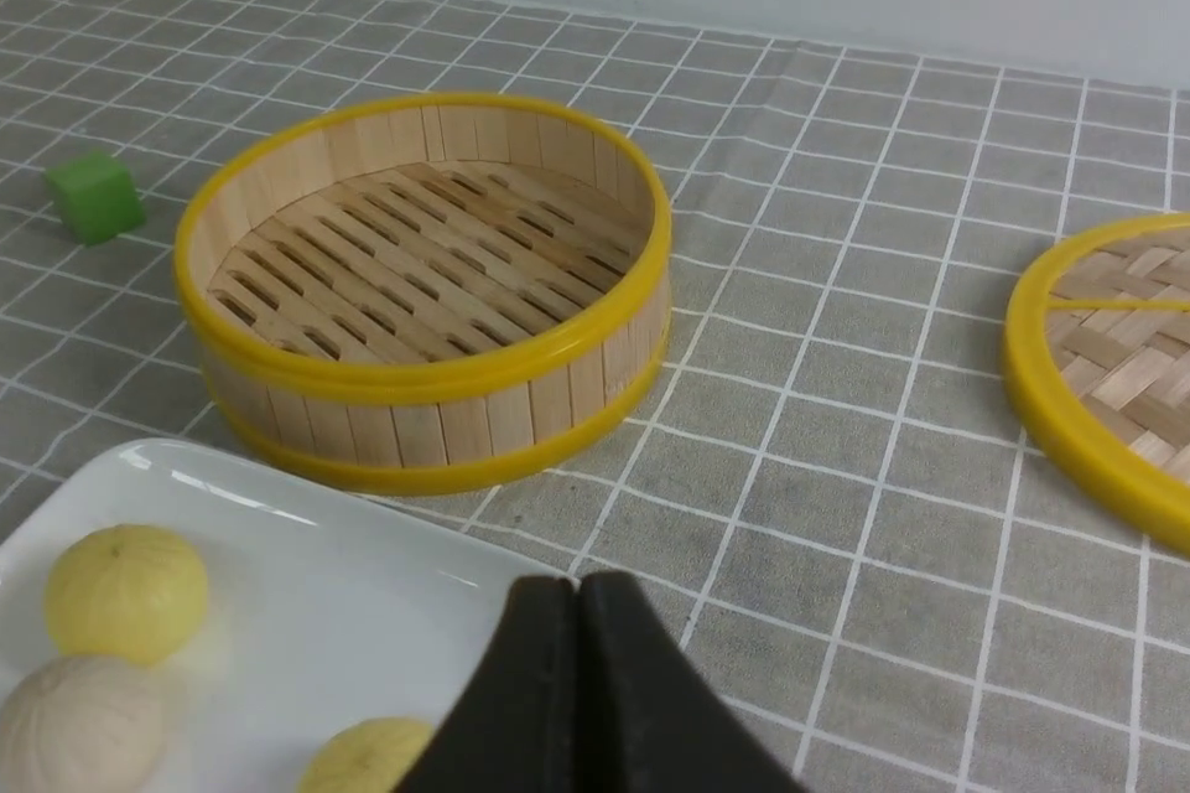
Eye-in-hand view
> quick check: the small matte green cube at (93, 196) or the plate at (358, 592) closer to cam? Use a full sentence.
Of the small matte green cube at (93, 196) and the plate at (358, 592), the lower depth value goes to the plate.
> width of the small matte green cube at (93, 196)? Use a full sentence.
The width of the small matte green cube at (93, 196) is 0.042 m.
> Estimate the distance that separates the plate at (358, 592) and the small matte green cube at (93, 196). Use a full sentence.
The direct distance between the plate at (358, 592) and the small matte green cube at (93, 196) works out to 0.312 m.
